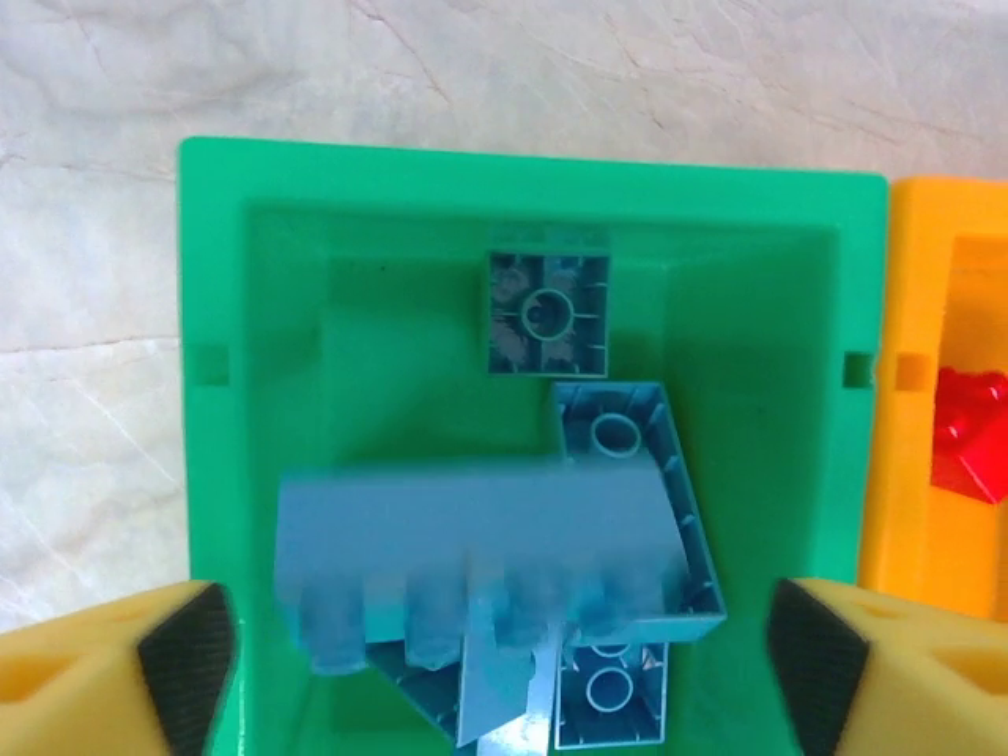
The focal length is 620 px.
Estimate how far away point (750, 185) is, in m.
0.104
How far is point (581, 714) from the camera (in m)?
0.169
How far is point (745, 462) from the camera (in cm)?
13.4
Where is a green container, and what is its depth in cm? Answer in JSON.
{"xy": [334, 260], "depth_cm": 17.0}
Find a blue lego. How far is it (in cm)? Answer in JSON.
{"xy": [547, 268], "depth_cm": 15.6}
